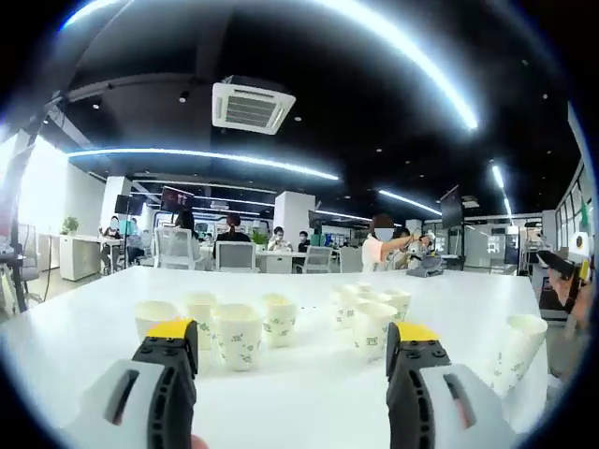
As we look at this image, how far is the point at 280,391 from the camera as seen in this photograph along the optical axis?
0.178 meters

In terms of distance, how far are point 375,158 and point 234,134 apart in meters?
2.566

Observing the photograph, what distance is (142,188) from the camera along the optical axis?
4.841m

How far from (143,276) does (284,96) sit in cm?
209.4

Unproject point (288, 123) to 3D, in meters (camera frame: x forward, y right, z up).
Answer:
(2.551, -0.130, 1.633)

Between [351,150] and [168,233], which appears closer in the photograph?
[168,233]

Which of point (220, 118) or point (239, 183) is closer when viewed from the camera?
point (220, 118)

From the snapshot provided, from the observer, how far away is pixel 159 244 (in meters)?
1.701

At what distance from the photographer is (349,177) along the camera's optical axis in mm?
4326

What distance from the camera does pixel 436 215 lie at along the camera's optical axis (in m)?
5.176

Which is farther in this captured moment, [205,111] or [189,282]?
[205,111]

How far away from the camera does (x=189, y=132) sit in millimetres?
2663

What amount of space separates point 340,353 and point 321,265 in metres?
2.838

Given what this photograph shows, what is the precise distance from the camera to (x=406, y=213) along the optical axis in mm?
5423

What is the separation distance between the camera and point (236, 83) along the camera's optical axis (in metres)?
1.603

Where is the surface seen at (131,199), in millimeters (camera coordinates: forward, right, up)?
(2611, -3027, 644)

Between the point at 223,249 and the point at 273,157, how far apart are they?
241.6 cm
